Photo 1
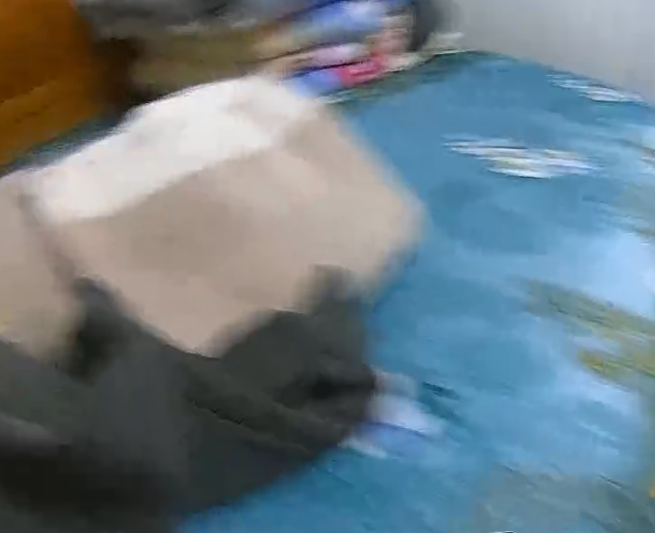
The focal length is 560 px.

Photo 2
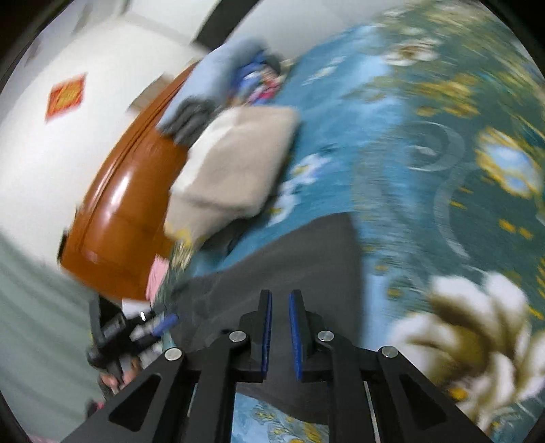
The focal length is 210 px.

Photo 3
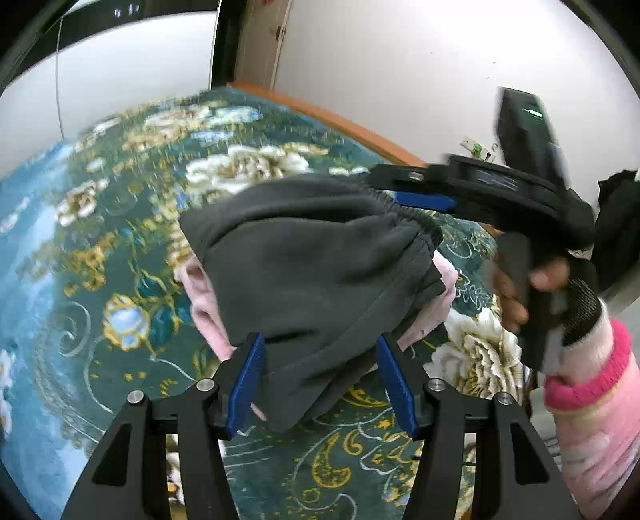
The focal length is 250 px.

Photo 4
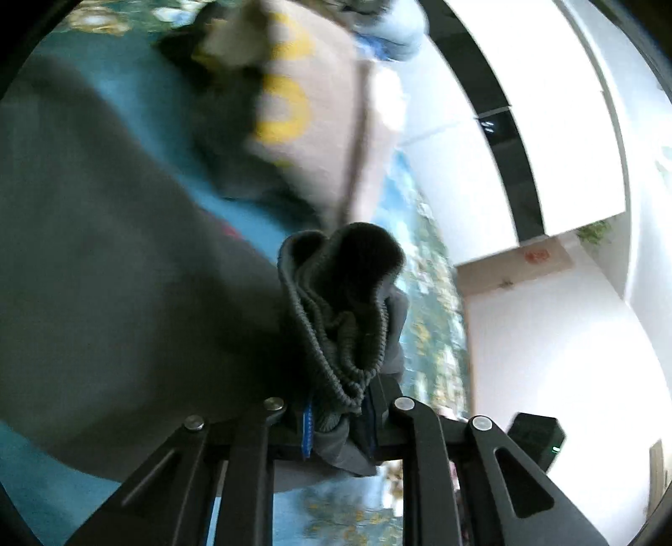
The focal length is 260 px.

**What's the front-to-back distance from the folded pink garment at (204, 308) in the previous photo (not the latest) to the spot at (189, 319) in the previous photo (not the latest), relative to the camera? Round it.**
The distance from the camera to the spot at (189, 319) in the previous photo (not the latest) exceeds that to the folded pink garment at (204, 308) in the previous photo (not the latest) by 5 centimeters.

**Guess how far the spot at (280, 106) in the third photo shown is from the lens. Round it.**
The estimated depth of the spot at (280, 106) in the third photo shown from the camera is 80 centimeters.

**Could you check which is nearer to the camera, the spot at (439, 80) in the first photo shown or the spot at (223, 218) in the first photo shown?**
When the spot at (439, 80) in the first photo shown and the spot at (223, 218) in the first photo shown are compared by distance to the camera, the closer is the spot at (223, 218) in the first photo shown.

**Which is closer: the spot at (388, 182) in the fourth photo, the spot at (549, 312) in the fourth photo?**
Between the spot at (388, 182) in the fourth photo and the spot at (549, 312) in the fourth photo, the lens is nearest to the spot at (388, 182) in the fourth photo.

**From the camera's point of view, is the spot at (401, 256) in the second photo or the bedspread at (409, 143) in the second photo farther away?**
Of the bedspread at (409, 143) in the second photo and the spot at (401, 256) in the second photo, the one with the larger depth is the bedspread at (409, 143) in the second photo.

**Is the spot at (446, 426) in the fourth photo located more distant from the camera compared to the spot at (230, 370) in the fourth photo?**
nope

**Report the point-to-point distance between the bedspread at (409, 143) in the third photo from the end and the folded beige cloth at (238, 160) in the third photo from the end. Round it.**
The distance of the bedspread at (409, 143) in the third photo from the end from the folded beige cloth at (238, 160) in the third photo from the end is about 30 centimeters.

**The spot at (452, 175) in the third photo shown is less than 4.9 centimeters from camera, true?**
nope

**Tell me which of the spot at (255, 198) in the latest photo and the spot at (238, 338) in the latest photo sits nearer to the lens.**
Between the spot at (255, 198) in the latest photo and the spot at (238, 338) in the latest photo, the one that comes first in depth is the spot at (238, 338) in the latest photo.

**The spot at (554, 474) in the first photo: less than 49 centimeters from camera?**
yep

